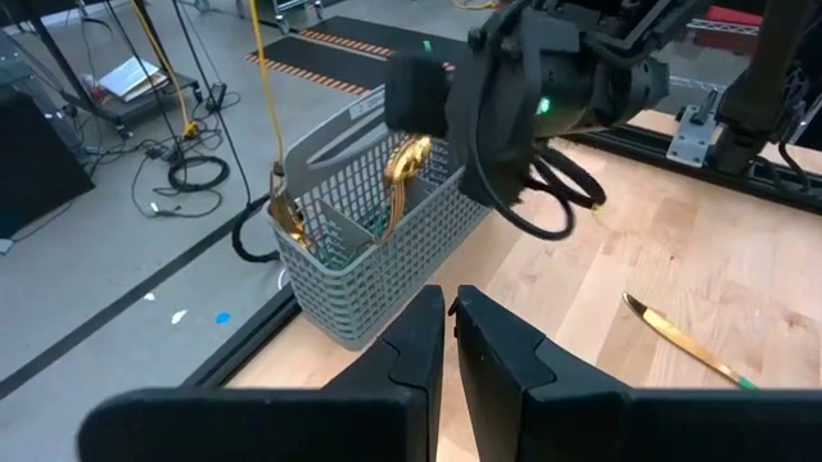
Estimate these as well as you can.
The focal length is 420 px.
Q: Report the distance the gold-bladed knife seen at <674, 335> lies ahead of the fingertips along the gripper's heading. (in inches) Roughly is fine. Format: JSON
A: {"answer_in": 11}
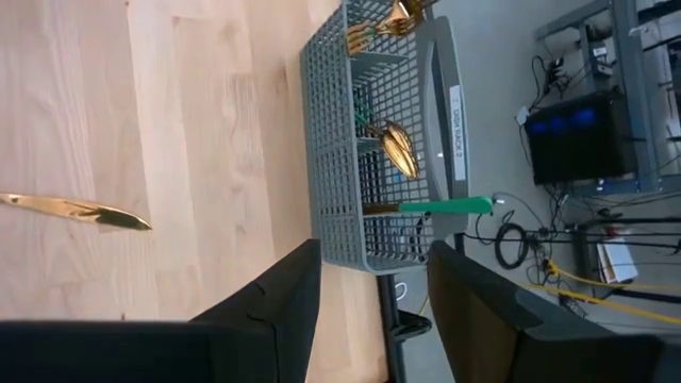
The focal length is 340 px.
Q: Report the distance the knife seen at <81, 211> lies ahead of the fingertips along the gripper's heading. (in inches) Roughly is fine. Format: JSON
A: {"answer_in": 9}
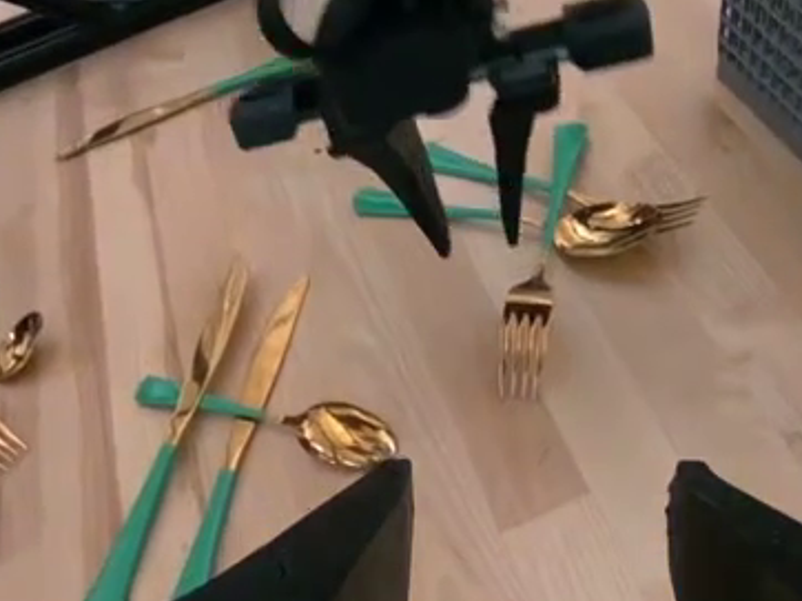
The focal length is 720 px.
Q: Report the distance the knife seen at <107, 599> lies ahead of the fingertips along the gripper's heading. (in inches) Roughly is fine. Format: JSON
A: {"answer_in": 8}
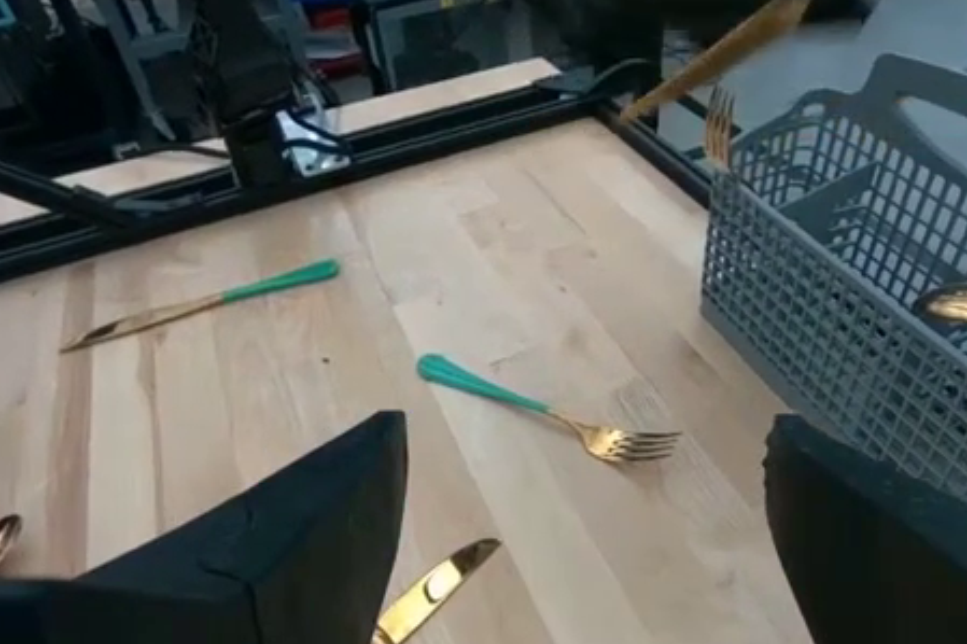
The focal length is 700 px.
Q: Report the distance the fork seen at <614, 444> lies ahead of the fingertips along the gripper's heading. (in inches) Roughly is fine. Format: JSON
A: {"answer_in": 12}
